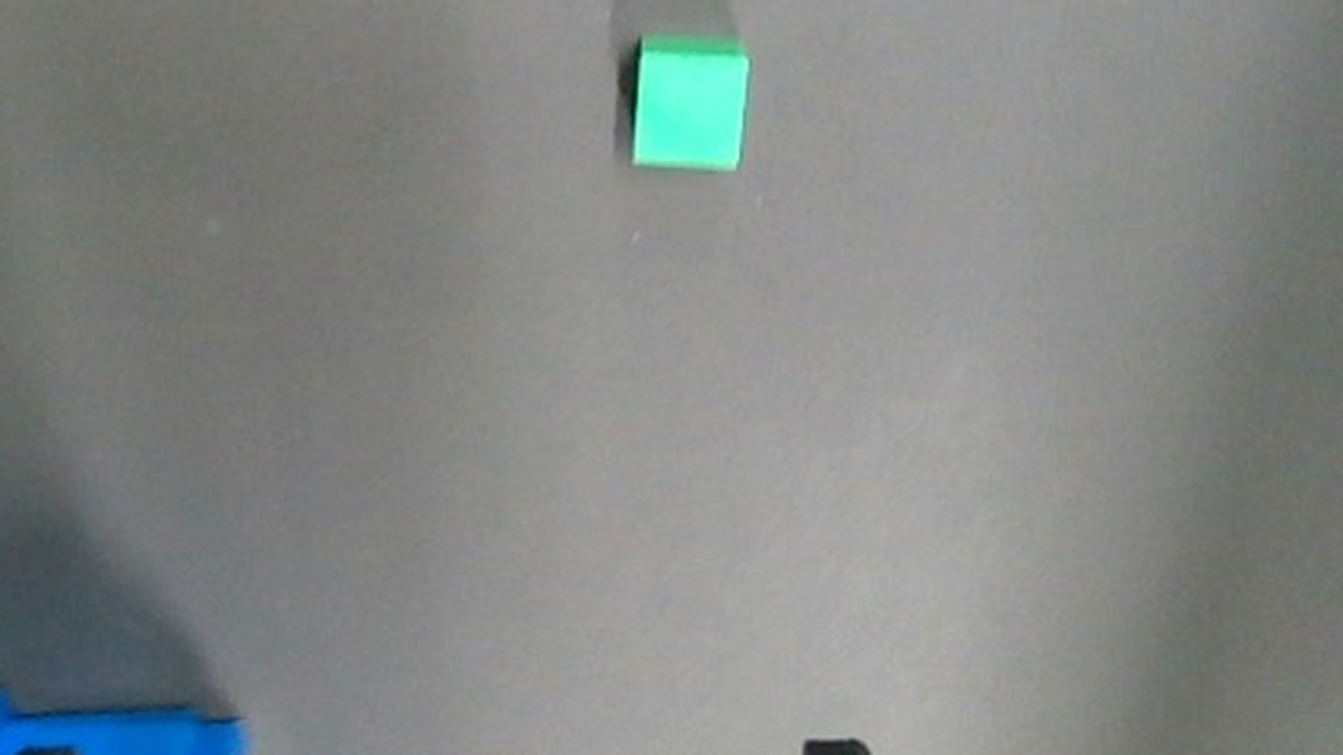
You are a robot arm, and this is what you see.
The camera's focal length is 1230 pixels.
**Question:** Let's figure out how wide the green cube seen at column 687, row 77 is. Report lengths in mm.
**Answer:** 37 millimeters.

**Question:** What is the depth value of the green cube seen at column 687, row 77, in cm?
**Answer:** 41.3 centimeters.

